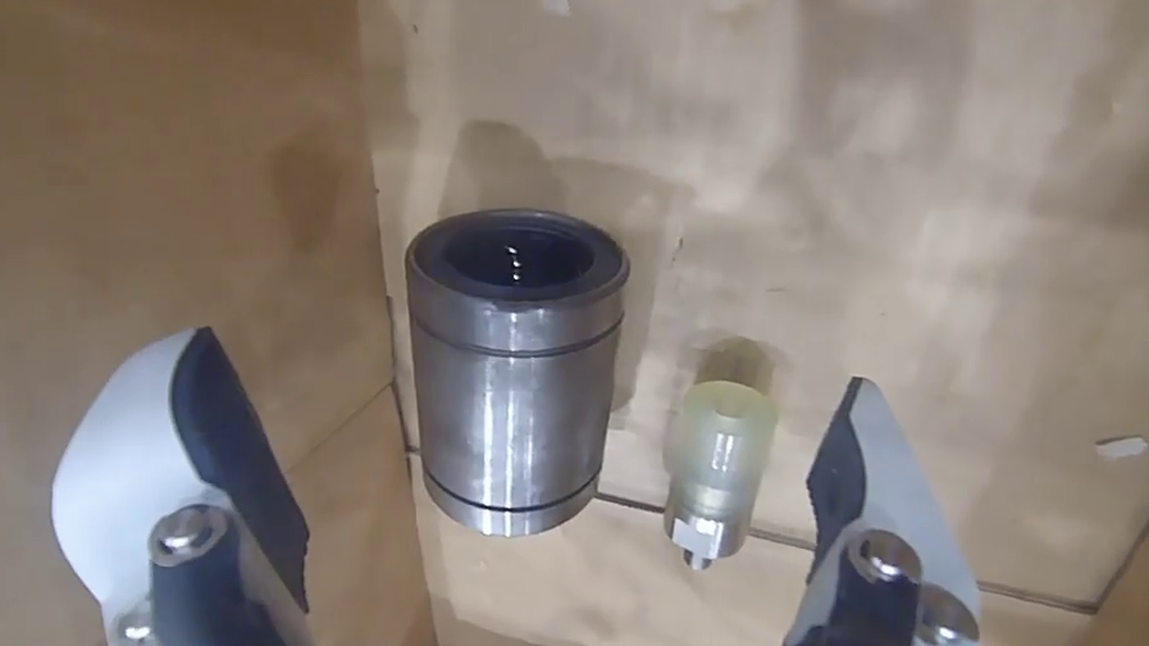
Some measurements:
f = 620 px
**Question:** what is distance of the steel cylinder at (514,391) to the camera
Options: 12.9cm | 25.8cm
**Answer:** 12.9cm

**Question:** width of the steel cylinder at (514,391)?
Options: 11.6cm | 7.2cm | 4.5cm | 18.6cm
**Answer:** 4.5cm

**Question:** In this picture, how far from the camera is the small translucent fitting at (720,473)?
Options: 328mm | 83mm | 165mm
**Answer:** 165mm

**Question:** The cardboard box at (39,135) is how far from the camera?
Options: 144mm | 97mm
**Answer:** 97mm

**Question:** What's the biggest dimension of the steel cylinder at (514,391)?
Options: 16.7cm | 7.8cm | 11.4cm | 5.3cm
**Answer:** 7.8cm

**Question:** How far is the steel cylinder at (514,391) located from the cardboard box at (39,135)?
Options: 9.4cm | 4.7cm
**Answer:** 9.4cm

